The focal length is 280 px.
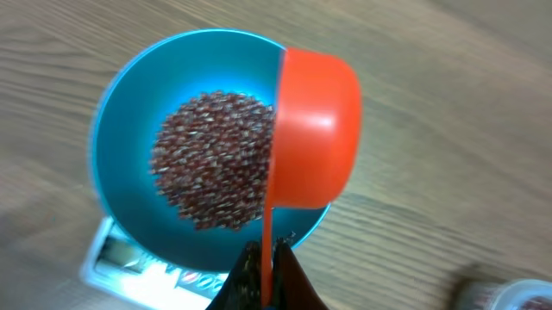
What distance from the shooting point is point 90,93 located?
28.1 centimetres

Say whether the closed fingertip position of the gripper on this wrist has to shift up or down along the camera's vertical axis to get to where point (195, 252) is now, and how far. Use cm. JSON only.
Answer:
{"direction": "down", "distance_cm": 3.5}

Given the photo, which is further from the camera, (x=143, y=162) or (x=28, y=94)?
(x=28, y=94)

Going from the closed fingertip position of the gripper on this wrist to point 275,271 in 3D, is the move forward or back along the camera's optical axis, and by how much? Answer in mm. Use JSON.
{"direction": "back", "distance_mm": 21}

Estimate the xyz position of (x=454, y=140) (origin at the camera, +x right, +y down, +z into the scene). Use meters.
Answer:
(0.205, -0.015, 0.315)

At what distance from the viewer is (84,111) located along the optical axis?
278 mm

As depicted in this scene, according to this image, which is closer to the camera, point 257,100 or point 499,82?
point 257,100

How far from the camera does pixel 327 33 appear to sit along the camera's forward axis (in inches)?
12.49

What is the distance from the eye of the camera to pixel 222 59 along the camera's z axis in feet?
0.721

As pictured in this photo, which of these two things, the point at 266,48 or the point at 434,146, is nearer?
the point at 266,48

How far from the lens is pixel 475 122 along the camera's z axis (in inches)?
12.66

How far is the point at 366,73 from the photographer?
0.315 m

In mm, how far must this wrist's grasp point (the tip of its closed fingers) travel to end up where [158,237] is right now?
129

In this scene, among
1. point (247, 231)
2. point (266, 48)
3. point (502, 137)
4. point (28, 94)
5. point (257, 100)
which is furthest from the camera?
point (502, 137)

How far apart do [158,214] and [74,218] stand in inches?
4.45

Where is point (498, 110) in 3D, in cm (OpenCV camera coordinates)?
(26.6, -5.1, 32.7)

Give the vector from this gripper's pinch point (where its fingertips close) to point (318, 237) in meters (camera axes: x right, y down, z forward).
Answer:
(0.046, 0.050, 0.189)

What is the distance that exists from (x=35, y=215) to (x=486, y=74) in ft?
1.663

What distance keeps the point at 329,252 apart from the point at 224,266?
13.9 centimetres

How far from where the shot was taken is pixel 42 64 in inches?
10.99

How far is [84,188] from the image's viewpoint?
0.267 meters

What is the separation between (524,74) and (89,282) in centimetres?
52.9

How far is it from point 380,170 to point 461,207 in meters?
0.100

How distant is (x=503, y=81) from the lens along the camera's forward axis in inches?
13.12

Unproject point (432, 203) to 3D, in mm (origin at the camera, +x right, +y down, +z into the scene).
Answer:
(173, 54, 302)

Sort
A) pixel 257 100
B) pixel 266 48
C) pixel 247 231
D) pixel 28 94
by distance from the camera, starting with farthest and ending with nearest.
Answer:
1. pixel 28 94
2. pixel 257 100
3. pixel 247 231
4. pixel 266 48

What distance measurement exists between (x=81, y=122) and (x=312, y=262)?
0.269m
